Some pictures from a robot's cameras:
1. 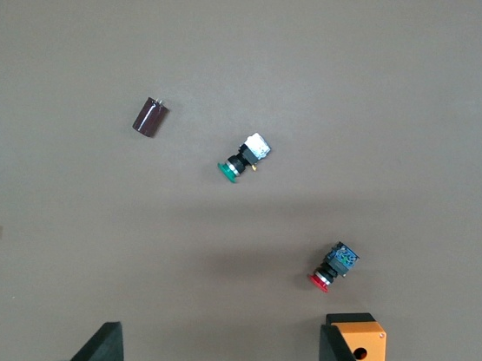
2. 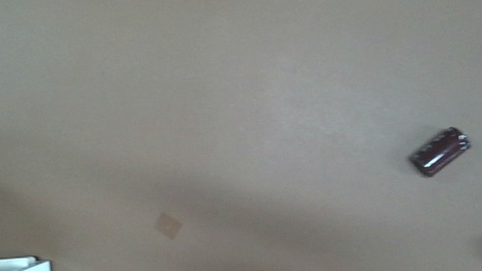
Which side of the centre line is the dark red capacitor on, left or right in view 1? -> left
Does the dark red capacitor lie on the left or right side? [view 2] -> right
